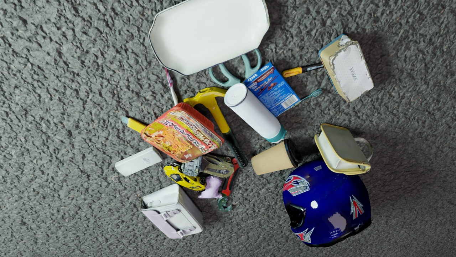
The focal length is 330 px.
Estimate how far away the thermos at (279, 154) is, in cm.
100.7
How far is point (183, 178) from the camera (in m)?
0.996
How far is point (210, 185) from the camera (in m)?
1.067
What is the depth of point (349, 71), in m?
0.808
